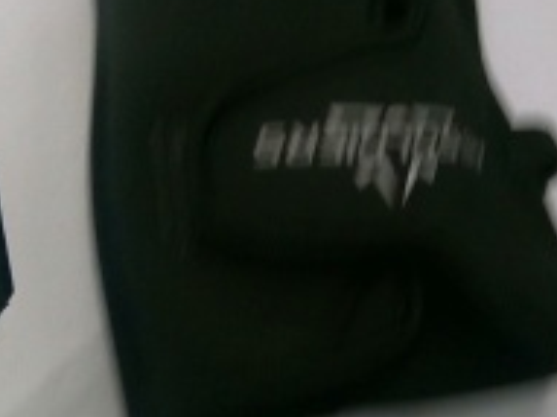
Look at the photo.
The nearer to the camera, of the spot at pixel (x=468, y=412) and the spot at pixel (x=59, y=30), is the spot at pixel (x=468, y=412).
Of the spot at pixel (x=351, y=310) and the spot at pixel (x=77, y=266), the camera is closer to the spot at pixel (x=351, y=310).
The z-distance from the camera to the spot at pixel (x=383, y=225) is 11 centimetres.
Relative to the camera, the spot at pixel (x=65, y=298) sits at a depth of 14 centimetres.
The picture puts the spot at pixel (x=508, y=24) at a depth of 18 centimetres.
